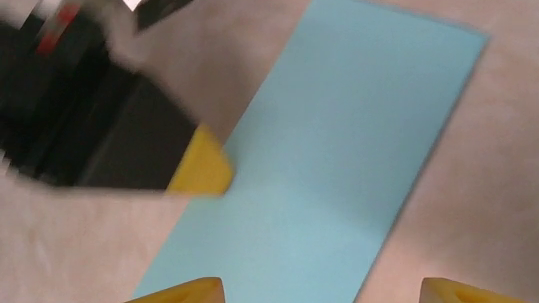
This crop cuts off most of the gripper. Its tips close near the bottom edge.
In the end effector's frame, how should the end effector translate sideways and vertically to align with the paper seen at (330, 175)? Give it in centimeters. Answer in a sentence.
Move 0.5 cm right and 3.1 cm down.
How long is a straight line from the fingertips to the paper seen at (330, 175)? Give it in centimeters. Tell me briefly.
Something like 11.7 cm.
